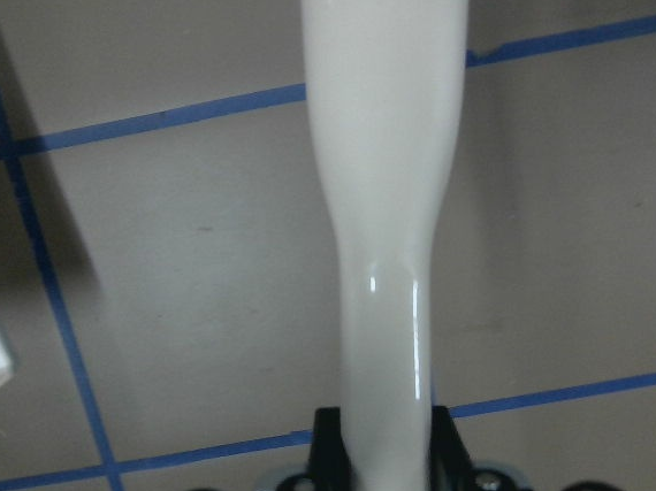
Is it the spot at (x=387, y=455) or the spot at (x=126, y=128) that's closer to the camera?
the spot at (x=387, y=455)
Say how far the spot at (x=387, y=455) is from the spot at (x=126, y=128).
279 millimetres
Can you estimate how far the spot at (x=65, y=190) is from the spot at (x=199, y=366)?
148 millimetres
